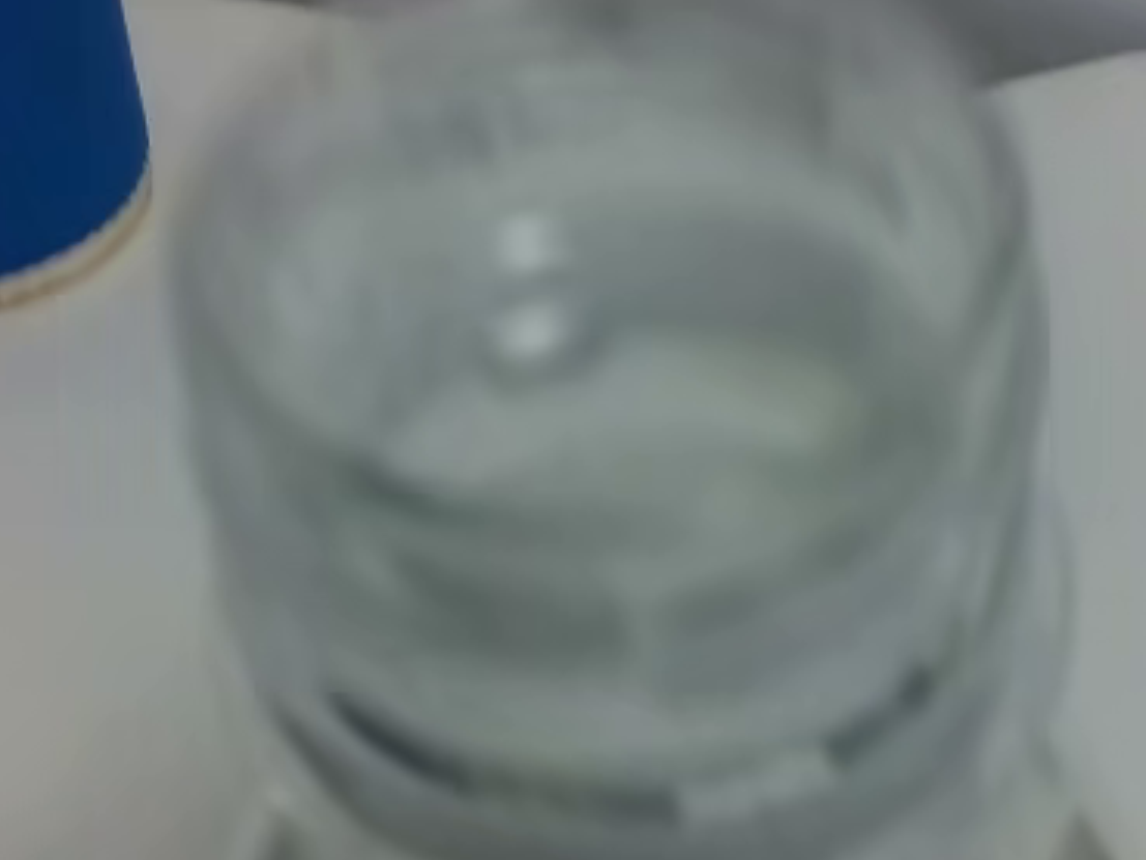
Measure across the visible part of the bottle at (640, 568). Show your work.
True size: about 13.1 cm
Edges: (224, 584), (1062, 552)
Size in the image = sqrt((1062 - 224)^2 + (584 - 552)^2) = 839 px
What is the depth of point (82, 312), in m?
0.34
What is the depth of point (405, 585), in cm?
29.1
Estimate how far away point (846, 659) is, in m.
0.28
